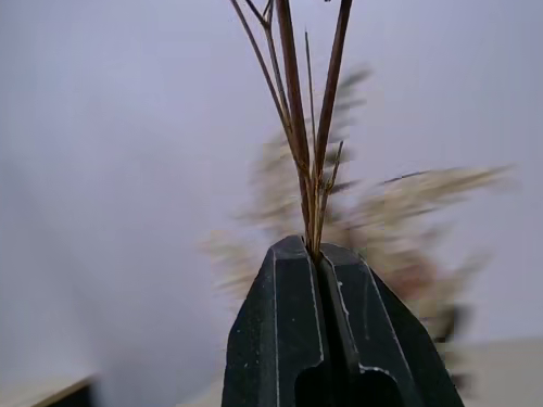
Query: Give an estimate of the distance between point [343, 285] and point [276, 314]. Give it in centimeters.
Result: Around 1.4 cm, point to point.
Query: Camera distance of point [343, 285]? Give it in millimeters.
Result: It's 74 mm away.
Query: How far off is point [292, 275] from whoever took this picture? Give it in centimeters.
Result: Roughly 7.4 cm.
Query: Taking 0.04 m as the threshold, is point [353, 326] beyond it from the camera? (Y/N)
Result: Y.
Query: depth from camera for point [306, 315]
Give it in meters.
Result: 0.066 m or so.
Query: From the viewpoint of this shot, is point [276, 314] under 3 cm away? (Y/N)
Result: N.
